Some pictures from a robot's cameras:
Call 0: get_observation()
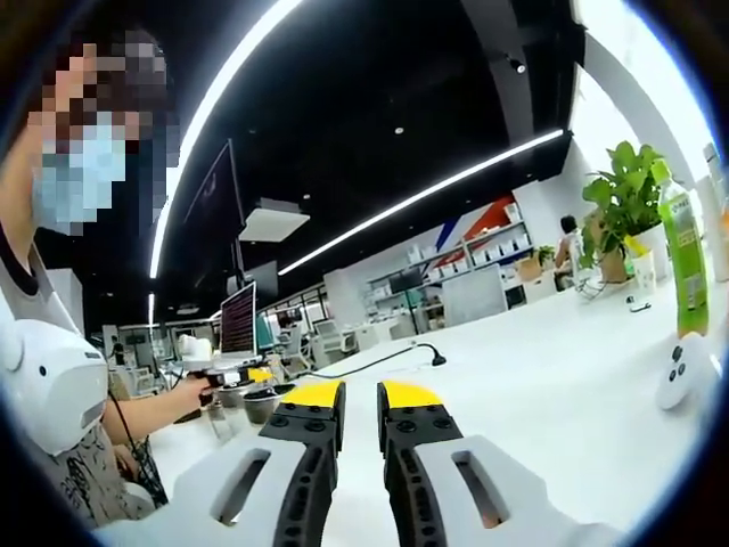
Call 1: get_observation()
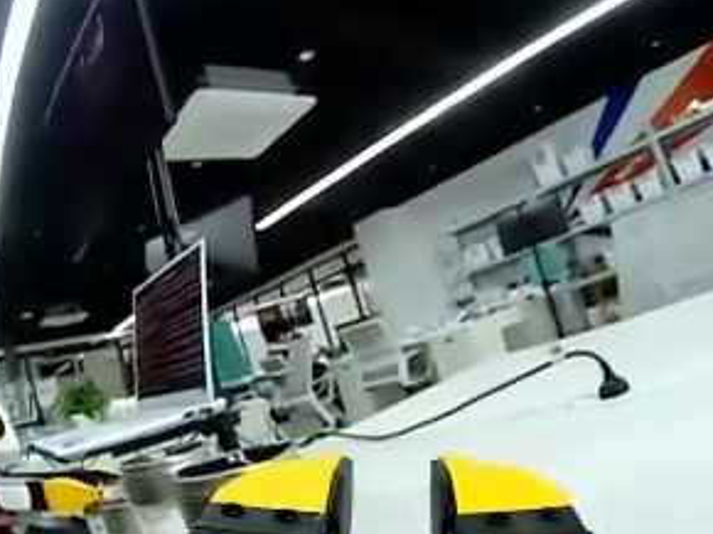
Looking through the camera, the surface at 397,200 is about 5.7 m away.
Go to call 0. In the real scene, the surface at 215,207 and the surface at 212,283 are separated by 4.8 m, point to point.
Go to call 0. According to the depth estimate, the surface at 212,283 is 4.6 m from the camera.
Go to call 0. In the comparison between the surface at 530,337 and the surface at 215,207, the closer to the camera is the surface at 530,337.
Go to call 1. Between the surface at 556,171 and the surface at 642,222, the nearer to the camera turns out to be the surface at 642,222.
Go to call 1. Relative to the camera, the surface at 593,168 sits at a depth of 4.9 m.
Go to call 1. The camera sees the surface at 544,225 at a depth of 3.9 m.
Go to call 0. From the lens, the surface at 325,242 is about 4.9 m away.
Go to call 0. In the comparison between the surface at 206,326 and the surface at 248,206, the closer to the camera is the surface at 248,206.
